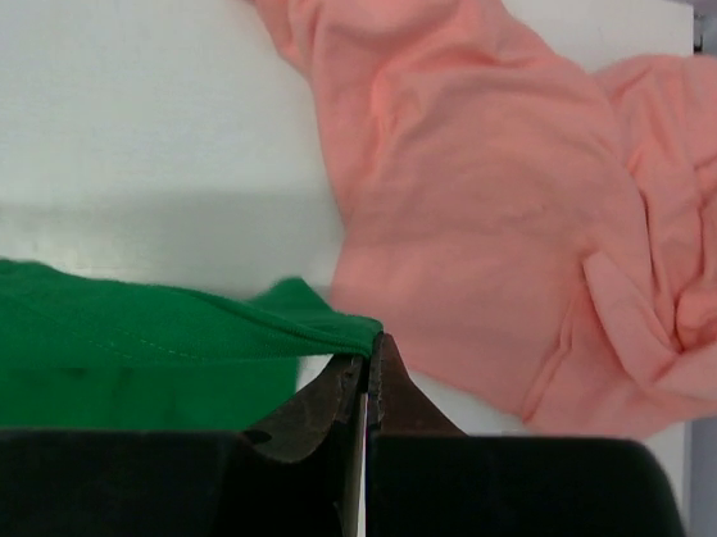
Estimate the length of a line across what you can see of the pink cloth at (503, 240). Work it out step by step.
Physical size ≈ 25.1 cm
Edges: (496, 405), (514, 21)
Apparent size = sqrt((514 - 496)^2 + (405 - 21)^2) = 384 px
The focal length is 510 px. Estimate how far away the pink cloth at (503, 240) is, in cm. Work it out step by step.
Depth = focal length * physical size / apparent size = 510 * 25.1 / 384 = 33.3 cm
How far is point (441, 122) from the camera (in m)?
0.307
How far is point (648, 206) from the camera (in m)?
0.345
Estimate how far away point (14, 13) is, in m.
0.274
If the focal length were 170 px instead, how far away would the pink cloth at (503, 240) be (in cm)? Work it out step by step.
Depth = focal length * physical size / apparent size = 170 * 25.1 / 384 = 11.1 cm
